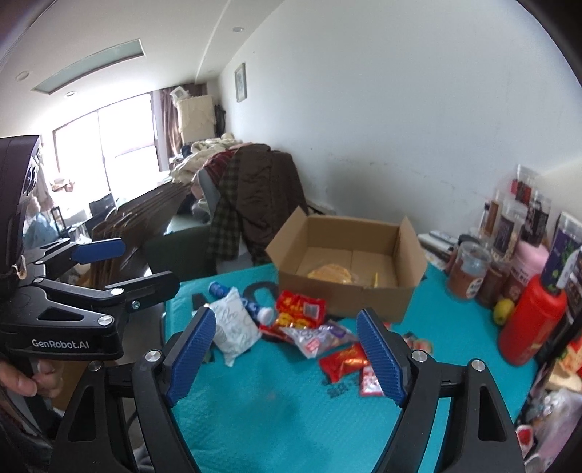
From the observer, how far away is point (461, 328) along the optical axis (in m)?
0.31

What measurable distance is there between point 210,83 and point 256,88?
177.0cm

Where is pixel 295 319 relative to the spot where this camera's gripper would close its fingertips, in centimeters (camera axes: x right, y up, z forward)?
(1.2, -7.8, 22.2)

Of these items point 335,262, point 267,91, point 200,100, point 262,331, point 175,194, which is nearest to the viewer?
point 262,331

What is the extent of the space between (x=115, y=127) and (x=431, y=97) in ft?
12.99

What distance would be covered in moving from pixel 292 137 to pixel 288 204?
484 mm

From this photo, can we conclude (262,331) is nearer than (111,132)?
Yes

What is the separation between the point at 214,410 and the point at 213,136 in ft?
10.19

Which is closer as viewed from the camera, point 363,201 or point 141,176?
point 363,201

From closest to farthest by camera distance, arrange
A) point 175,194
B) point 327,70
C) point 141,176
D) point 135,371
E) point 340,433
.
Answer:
1. point 135,371
2. point 340,433
3. point 327,70
4. point 175,194
5. point 141,176

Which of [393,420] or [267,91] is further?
[267,91]

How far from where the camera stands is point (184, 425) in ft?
0.68

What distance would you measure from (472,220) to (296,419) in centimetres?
62.8

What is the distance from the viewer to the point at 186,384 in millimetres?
72

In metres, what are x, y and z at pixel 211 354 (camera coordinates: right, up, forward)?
(-0.124, -0.173, 0.322)

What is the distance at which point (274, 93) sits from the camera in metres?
1.23

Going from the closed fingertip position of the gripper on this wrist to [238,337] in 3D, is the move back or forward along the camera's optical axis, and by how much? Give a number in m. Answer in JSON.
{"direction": "forward", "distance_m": 0.180}

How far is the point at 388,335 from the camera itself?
0.09 metres

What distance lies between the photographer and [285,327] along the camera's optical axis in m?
0.34

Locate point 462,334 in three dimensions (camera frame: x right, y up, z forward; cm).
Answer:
(32.9, -16.2, 30.2)

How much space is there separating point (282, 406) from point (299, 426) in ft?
0.12

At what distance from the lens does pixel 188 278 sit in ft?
3.74

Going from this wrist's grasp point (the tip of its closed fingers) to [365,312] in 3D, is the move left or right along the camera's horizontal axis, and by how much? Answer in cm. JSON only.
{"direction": "right", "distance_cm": 3.9}

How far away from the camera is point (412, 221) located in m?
0.67

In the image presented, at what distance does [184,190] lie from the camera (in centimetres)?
114.2

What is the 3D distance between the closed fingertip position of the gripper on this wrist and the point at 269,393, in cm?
21.6

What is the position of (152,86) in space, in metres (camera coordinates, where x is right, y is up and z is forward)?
(-1.901, 2.288, 2.106)
